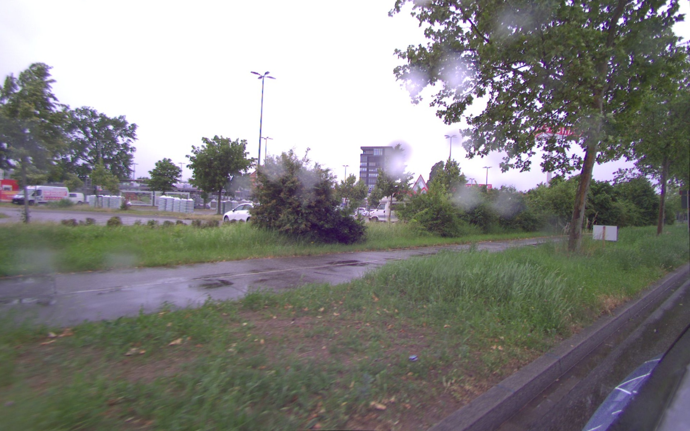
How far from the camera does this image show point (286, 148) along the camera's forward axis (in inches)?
581

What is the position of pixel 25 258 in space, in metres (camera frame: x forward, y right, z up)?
(8.27, -7.30, -1.04)

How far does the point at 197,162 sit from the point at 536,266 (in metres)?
30.6

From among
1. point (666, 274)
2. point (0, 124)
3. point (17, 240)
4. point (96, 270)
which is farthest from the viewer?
point (0, 124)

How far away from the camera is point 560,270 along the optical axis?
620 cm

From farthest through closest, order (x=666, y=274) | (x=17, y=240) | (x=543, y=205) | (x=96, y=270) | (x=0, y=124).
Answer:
1. (x=543, y=205)
2. (x=0, y=124)
3. (x=17, y=240)
4. (x=666, y=274)
5. (x=96, y=270)

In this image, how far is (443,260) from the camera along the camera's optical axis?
603 cm

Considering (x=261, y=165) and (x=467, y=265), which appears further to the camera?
(x=261, y=165)

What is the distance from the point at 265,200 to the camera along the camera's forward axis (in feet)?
43.3

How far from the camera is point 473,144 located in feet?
41.9

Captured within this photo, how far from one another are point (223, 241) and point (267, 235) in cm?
156

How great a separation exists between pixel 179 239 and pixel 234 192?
2250 centimetres

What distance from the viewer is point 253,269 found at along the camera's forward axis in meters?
8.30

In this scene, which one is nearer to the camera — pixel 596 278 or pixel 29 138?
pixel 596 278

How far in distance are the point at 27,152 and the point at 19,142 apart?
181 centimetres

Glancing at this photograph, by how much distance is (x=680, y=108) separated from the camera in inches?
747

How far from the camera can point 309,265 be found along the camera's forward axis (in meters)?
8.99

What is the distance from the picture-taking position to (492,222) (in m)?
21.4

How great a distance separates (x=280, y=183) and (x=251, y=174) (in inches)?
54.2

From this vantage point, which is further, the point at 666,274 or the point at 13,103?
the point at 13,103

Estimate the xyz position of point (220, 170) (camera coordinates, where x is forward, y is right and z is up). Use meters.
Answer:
(32.20, -10.87, 3.52)

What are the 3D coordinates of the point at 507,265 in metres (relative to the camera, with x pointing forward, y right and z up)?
(5.51, 2.58, -0.81)

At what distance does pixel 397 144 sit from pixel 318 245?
55.9 feet
